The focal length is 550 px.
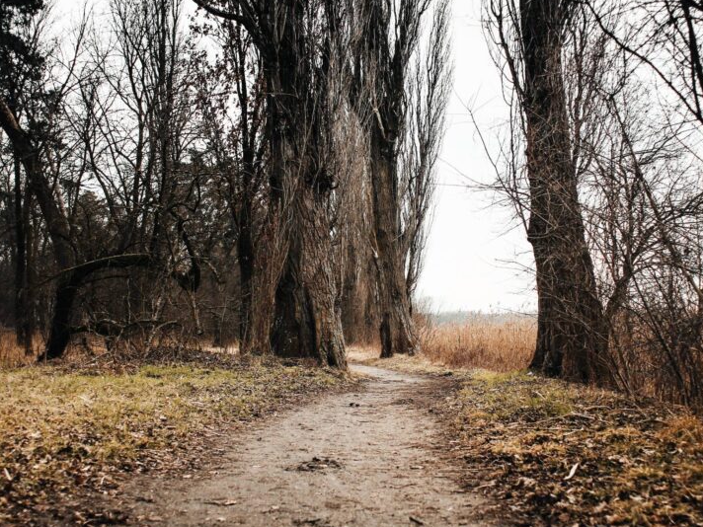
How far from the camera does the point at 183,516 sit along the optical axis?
3283 mm

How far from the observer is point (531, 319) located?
919 centimetres

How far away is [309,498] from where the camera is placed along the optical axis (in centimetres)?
356

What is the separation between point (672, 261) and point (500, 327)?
816 cm

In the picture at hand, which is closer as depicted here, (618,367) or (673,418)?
(673,418)

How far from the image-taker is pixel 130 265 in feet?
35.3

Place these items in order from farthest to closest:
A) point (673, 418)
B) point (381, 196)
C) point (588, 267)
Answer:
point (381, 196) > point (588, 267) > point (673, 418)

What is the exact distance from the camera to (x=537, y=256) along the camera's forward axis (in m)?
6.92

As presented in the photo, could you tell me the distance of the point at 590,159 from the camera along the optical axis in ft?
18.6

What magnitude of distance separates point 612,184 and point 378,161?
1095cm

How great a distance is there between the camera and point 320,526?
10.2ft

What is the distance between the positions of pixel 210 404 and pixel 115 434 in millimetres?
1765

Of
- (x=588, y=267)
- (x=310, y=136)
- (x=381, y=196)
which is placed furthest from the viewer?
(x=381, y=196)

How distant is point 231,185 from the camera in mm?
13124

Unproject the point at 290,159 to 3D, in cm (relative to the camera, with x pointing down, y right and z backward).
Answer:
(-198, -114, -1072)

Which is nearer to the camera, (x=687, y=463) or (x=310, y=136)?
(x=687, y=463)

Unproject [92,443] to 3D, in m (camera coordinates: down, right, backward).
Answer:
(1.38, -1.97, -4.36)

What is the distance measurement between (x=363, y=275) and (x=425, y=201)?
5051 mm

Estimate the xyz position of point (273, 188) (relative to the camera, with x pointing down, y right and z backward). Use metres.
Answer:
(-1.48, -1.53, -11.27)

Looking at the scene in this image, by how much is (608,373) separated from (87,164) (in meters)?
12.0

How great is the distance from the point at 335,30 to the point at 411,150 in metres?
6.15

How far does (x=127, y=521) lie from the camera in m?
3.22

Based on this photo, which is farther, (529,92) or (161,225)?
(161,225)
